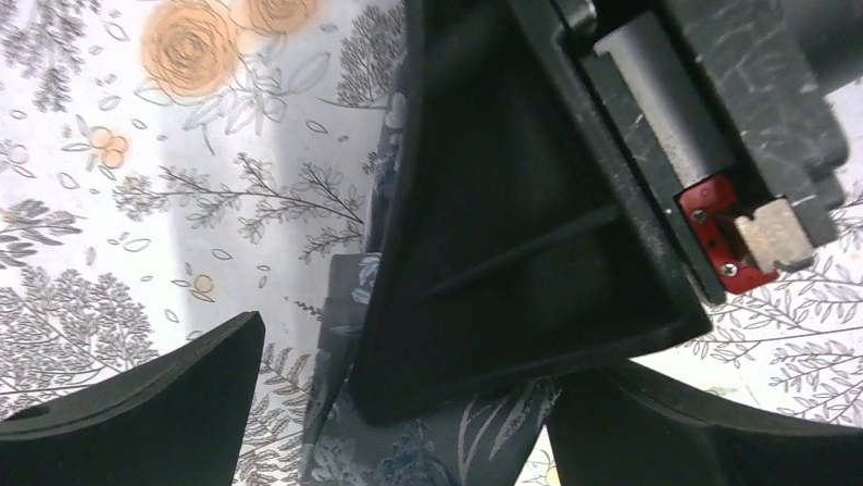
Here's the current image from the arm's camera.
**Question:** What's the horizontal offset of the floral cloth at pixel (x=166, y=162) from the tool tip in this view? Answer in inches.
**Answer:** left: 4

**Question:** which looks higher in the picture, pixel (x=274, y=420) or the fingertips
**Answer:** the fingertips

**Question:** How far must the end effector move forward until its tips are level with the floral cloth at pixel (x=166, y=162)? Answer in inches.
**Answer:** 3

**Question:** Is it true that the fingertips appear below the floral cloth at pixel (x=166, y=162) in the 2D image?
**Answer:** yes

